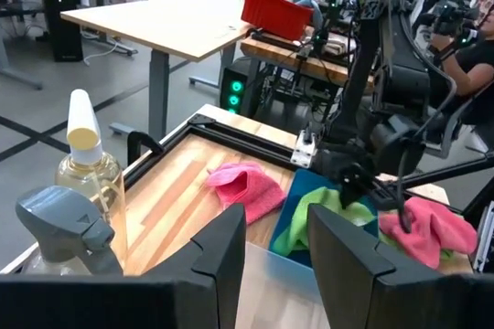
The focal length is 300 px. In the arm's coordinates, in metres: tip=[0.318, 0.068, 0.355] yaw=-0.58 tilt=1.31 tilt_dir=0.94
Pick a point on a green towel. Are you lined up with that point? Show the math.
Green towel: pixel (292, 240)
Where the gripper would land, going straight down: below the picture
Offset right in the picture ≈ 0.118 m
Offset up in the picture ≈ 0.273 m
Picture right, in the arm's axes = (cos(yaw), sin(yaw)) = (cos(-0.58), sin(-0.58)) = (0.836, -0.548)
Picture up, in the arm's axes = (-sin(yaw), cos(yaw)) = (0.548, 0.836)
Move = offset right × picture right + offset up × picture up = 0.118 × (0.836, -0.548) + 0.273 × (0.548, 0.836) = (0.248, 0.164) m
New position = tip + move = (0.318, 0.068) + (0.248, 0.164) = (0.566, 0.232) m
Distance to move = √(0.248² + 0.164²) = 0.297 m
Lined up (within 0.02 m)? 0.297 ≥ 0.02, so no
